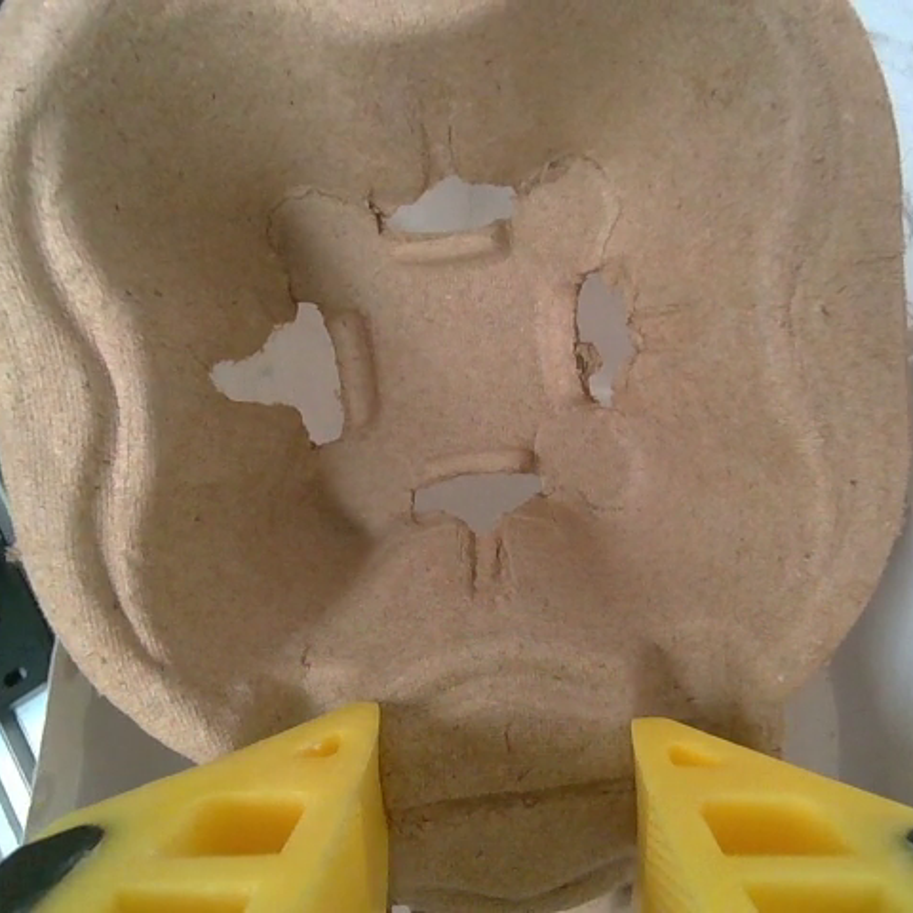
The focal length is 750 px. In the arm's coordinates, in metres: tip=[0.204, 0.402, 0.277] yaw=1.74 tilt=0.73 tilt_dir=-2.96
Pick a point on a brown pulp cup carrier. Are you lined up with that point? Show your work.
Brown pulp cup carrier: pixel (447, 343)
Spot straight below the gripper: (507, 747)
Offset right in the picture ≈ -0.010 m
Offset up in the picture ≈ 0.060 m
Picture right, in the arm's axes = (cos(yaw), sin(yaw)) = (cos(1.74), sin(1.74)) = (-0.168, 0.986)
Picture up, in the arm's axes = (-sin(yaw), cos(yaw)) = (-0.986, -0.168)
Move = offset right × picture right + offset up × picture up = -0.010 × (-0.168, 0.986) + 0.060 × (-0.986, -0.168) = (-0.057, -0.020) m
Target = tip + move = (0.204, 0.402) + (-0.057, -0.020) = (0.147, 0.382) m
Length of the move = √((-0.057)² + (-0.020)²) = 0.060 m
Lined up (within 0.02 m)? 0.060 ≥ 0.02, so no
